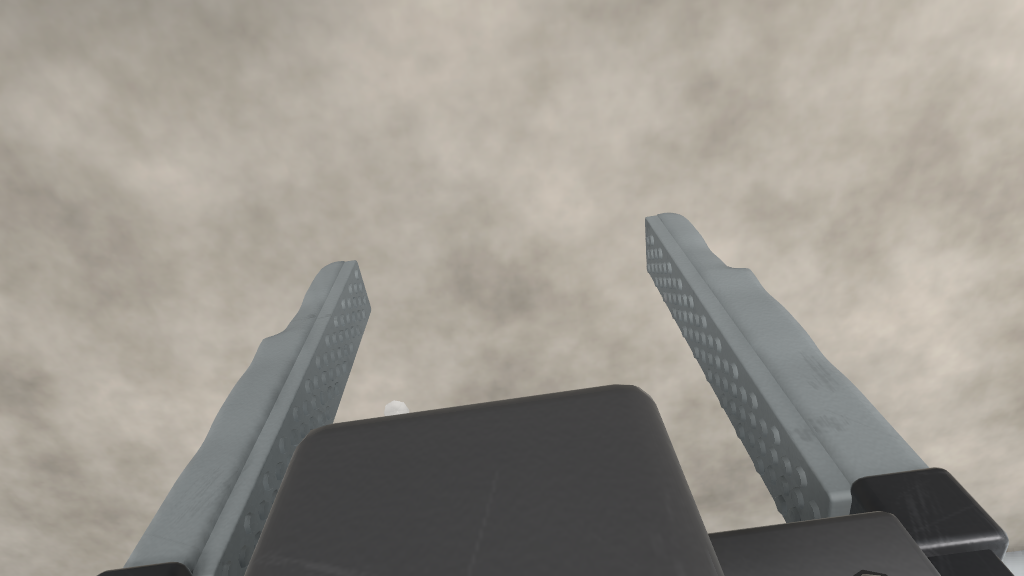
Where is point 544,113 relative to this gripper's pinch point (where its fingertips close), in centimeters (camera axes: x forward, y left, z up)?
(49.6, -3.9, 19.0)

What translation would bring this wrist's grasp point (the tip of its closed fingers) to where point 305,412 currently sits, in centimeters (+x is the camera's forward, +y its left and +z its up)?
(-5.4, 3.8, -3.1)

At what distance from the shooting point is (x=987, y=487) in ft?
3.216

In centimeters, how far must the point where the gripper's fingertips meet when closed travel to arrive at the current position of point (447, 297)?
60.8

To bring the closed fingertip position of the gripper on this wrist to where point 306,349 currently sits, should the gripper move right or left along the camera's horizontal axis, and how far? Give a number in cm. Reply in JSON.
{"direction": "left", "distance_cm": 4.2}

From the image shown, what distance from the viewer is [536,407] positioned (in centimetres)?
4.9

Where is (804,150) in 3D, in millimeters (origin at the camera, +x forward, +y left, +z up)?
(696, -347, 163)

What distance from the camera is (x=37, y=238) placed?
710 millimetres

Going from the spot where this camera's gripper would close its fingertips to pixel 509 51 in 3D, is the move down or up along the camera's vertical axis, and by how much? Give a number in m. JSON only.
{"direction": "up", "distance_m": 0.248}

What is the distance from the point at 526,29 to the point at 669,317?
411 mm

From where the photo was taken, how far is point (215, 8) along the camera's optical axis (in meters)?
0.602

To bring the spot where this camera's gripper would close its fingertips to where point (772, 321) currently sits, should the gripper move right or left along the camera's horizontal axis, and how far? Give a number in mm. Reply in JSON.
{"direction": "right", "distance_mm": 51}

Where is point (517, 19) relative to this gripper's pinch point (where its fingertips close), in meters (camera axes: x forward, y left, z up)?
(0.449, -0.008, 0.275)

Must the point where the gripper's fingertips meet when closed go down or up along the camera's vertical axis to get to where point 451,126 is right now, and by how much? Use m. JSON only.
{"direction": "up", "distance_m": 0.177}

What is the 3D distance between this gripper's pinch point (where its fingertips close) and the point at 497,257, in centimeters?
57.9

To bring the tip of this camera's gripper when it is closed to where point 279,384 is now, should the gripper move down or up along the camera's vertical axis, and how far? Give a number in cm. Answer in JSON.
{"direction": "down", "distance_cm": 2.6}

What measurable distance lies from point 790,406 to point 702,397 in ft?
2.704

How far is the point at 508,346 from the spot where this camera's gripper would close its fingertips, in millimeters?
648

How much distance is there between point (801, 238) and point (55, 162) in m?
0.897

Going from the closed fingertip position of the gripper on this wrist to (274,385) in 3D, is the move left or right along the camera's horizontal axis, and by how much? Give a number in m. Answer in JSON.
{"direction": "left", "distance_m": 0.044}
